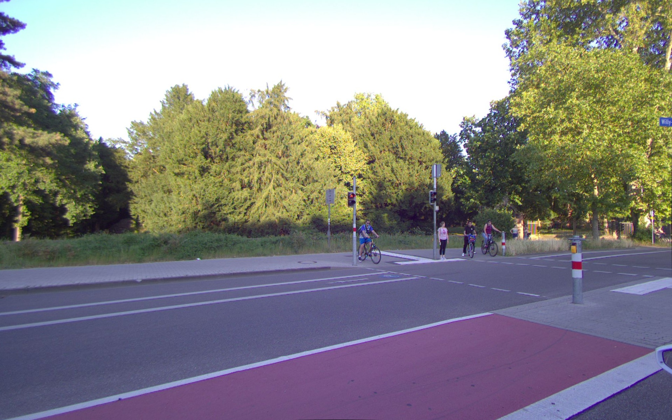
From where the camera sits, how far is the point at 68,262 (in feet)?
41.6

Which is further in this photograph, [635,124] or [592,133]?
[635,124]

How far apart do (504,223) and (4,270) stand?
36.1 meters

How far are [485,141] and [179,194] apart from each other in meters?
39.1

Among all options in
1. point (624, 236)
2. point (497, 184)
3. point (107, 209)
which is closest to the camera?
point (624, 236)

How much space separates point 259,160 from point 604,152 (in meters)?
31.6

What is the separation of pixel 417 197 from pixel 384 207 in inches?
149

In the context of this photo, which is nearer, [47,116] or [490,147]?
[47,116]

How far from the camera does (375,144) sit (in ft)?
131

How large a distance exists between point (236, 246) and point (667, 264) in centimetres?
1744

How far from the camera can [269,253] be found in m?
16.3

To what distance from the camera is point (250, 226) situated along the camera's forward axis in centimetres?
3395

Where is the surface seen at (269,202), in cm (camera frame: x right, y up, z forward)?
(-705, 101, 3519)

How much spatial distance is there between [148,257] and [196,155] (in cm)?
2042

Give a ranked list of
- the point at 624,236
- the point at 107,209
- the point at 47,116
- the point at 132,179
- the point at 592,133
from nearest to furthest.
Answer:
the point at 592,133 → the point at 624,236 → the point at 47,116 → the point at 132,179 → the point at 107,209

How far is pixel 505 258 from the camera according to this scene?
49.8 feet

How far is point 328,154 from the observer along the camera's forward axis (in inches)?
1584

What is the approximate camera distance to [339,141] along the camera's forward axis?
39.2 meters

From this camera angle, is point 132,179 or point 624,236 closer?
point 624,236

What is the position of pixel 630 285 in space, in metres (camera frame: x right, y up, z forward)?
(6.97, -1.67, 8.23)

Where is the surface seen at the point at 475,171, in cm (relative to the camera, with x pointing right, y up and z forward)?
(1893, 548, 4771)

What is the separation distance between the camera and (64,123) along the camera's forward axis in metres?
34.7

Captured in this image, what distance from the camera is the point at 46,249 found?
41.9 feet
